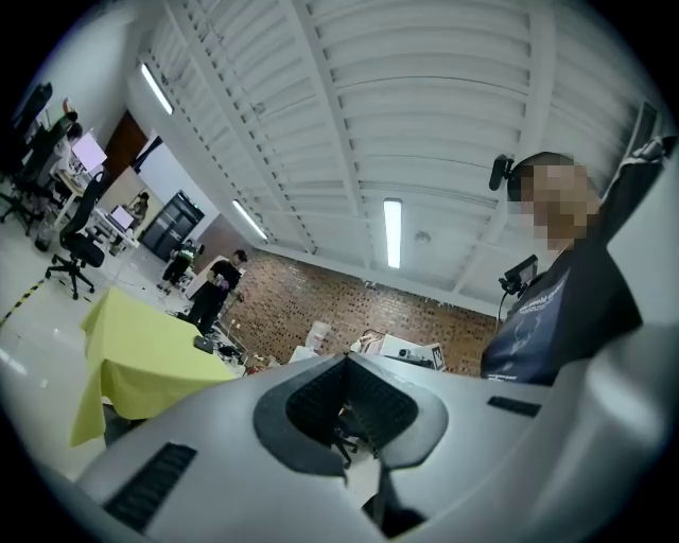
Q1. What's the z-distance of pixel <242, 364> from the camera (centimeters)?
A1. Approximately 225.1 cm

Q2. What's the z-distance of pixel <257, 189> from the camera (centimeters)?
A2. Approximately 283.9 cm

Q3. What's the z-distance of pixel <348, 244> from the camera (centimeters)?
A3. Approximately 324.5 cm

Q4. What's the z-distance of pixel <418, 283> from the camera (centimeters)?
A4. Approximately 285.8 cm

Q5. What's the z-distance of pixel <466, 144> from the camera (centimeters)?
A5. Approximately 100.2 cm

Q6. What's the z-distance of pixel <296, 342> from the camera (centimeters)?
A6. Approximately 284.2 cm

